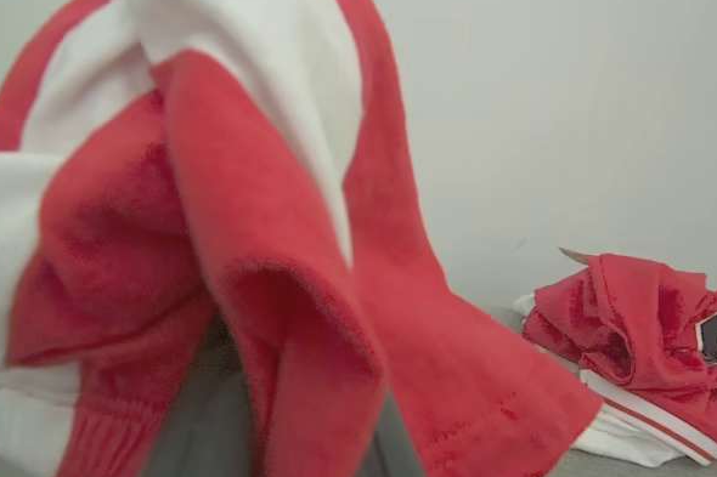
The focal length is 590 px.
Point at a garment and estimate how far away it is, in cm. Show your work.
Location: (671, 342)
Edge pixels: (649, 465), (652, 261)
Apparent size = sqrt((652 - 649)**2 + (465 - 261)**2) = 204 px
True size ~ 12.3 cm
Distance = focal length * true size / apparent size = 590 * 12.3 / 204 = 35.6 cm
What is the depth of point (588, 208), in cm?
61.6
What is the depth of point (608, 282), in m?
0.38
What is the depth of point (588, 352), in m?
0.38
